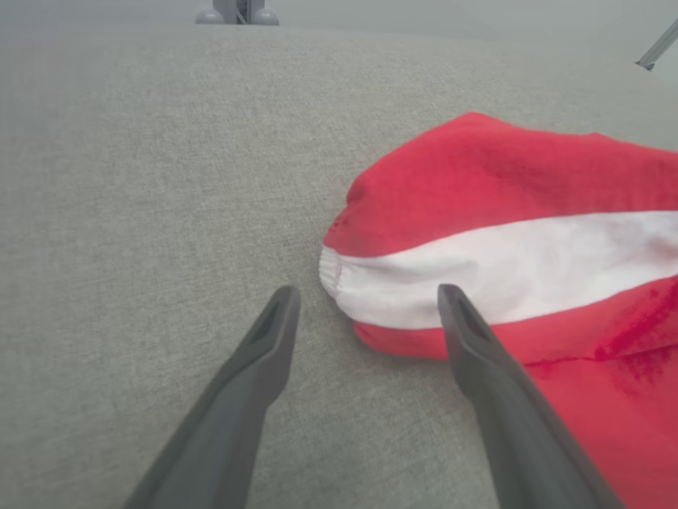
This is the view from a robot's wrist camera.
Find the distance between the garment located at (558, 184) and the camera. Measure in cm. About 13 cm
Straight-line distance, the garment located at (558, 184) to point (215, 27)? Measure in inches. About 10 in
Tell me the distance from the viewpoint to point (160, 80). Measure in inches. About 8 in
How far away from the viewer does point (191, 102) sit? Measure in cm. About 20 cm
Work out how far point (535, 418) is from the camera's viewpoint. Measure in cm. About 6 cm
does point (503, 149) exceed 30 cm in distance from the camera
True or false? False
